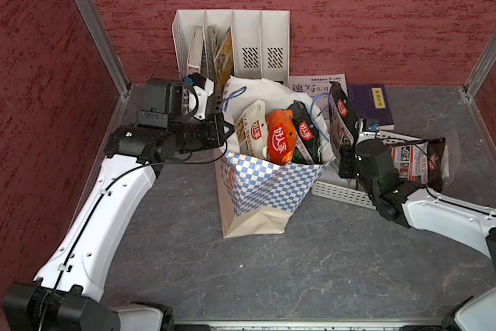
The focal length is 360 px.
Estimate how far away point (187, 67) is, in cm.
94.2
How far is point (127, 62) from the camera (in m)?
1.195
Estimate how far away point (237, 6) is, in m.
1.046
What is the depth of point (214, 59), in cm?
97.4
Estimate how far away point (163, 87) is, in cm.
56.7
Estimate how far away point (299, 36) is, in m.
1.125
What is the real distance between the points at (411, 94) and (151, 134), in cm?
94.0
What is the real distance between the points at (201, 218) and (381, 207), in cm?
47.5
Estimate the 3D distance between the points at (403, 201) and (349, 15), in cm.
61.4
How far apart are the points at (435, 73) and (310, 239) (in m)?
0.722
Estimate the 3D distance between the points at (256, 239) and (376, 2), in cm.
72.0
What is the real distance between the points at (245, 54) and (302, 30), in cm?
19.8
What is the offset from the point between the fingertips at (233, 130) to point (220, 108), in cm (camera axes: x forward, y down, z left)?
-0.1, -4.5, 2.8
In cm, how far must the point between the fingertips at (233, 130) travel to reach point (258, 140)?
8.0
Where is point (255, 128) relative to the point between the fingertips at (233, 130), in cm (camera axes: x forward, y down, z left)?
8.1, -0.3, -3.9
